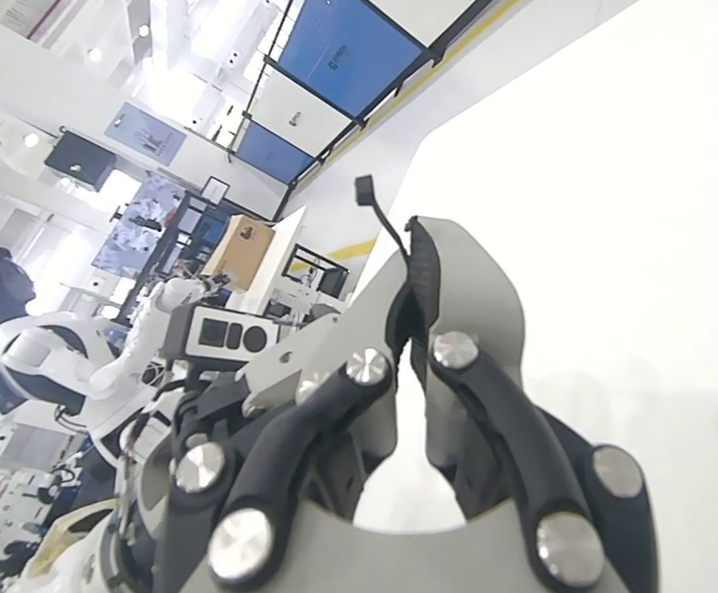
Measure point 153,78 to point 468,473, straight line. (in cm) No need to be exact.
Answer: About 607 centimeters.
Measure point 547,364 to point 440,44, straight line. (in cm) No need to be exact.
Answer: About 297 centimeters.
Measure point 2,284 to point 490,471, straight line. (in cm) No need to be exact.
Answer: About 175 centimeters.
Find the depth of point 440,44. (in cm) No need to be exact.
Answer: About 263 centimeters.
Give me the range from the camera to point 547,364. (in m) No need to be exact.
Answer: About 0.28 meters.
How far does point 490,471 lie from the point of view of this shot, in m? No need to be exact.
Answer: About 0.08 meters.
